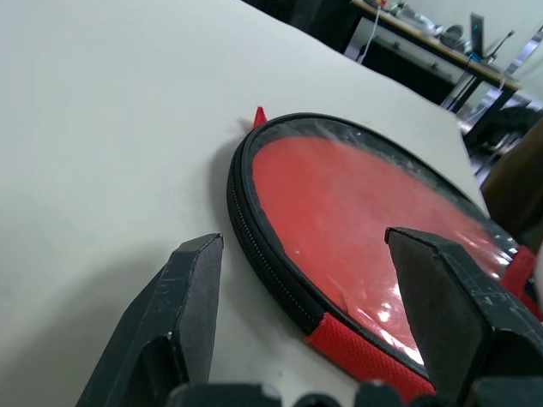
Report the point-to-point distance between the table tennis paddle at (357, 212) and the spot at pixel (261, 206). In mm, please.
approx. 72 mm
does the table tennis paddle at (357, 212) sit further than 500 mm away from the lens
no
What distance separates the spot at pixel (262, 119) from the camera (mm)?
approx. 232 mm
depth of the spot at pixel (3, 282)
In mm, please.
approx. 104 mm
